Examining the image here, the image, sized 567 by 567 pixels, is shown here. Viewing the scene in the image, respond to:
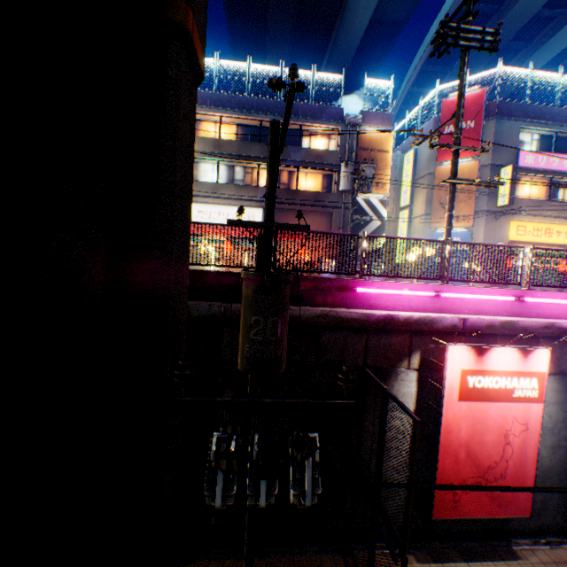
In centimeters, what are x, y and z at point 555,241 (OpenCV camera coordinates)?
(1872, -289, 1948)

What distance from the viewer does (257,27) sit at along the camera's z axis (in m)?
29.5

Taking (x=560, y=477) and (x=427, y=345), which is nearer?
(x=427, y=345)

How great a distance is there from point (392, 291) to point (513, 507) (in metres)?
6.22

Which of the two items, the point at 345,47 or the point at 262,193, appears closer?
the point at 262,193

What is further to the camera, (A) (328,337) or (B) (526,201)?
(B) (526,201)

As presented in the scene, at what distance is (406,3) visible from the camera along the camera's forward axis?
25.7 metres

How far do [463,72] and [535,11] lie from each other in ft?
85.9

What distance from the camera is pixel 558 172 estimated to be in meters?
19.0

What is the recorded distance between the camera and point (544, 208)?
19141 mm

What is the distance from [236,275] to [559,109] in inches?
996

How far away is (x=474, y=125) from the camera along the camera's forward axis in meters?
18.9

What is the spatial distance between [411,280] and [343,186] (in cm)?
997

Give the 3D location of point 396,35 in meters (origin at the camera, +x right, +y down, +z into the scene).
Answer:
(11.74, -25.73, 29.45)

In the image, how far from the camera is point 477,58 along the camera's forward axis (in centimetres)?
2809

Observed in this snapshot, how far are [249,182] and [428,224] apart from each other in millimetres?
13599

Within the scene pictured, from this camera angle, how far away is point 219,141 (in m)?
19.6

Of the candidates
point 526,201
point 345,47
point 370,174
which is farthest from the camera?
point 345,47

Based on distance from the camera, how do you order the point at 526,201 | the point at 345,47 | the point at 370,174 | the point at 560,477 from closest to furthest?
the point at 560,477, the point at 370,174, the point at 526,201, the point at 345,47

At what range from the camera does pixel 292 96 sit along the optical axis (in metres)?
3.72

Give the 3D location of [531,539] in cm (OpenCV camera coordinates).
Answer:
(690, 712, 790)

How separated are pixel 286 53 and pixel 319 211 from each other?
73.0 feet

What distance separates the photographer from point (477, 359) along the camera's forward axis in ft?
22.4
